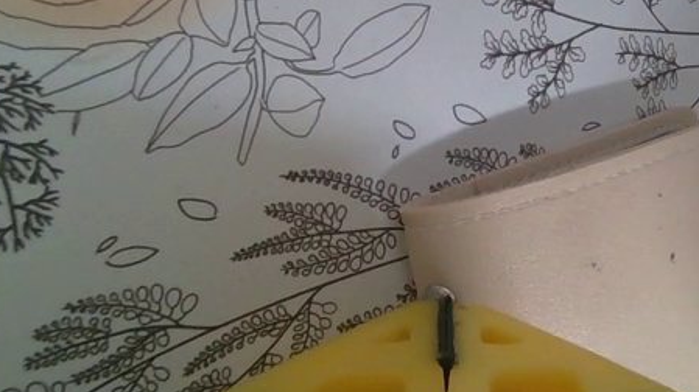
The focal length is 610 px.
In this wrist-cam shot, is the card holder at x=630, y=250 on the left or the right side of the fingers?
right
